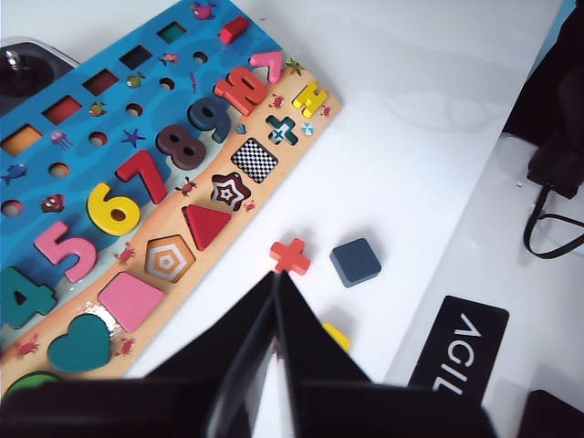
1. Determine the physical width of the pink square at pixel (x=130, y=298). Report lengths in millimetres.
41
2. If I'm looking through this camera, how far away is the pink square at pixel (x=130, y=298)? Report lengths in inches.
13.1
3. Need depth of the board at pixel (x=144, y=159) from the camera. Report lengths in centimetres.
37.4
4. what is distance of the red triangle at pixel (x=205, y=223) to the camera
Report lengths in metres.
0.376
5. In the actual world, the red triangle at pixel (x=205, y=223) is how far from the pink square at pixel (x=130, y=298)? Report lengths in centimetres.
8.9
